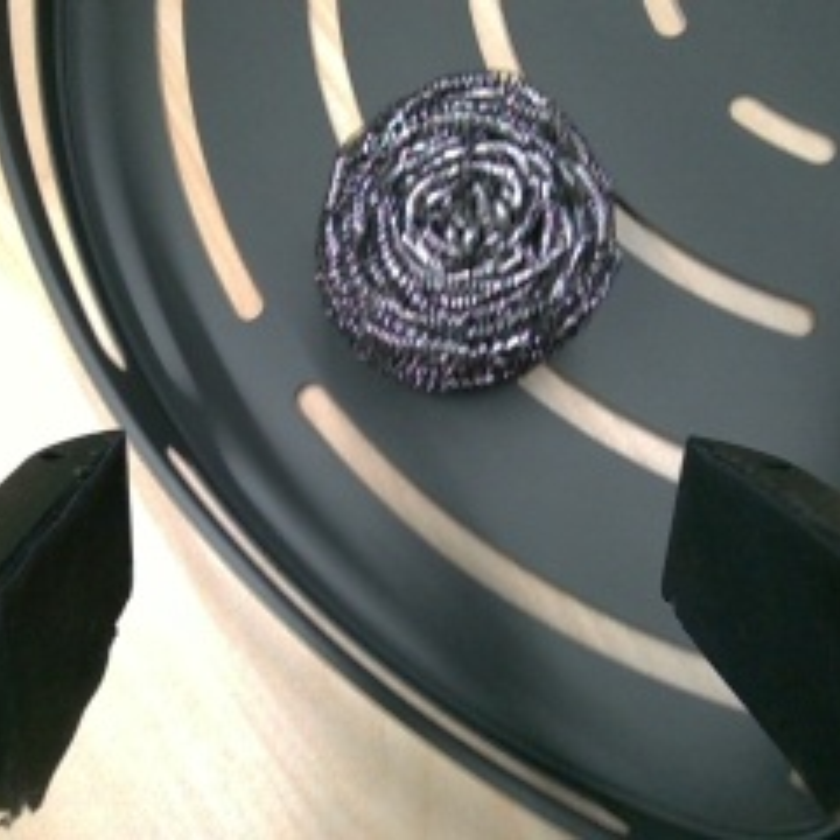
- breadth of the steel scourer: 6 cm
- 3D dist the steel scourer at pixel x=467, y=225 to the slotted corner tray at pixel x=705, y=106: 8 cm
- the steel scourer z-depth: 14 cm
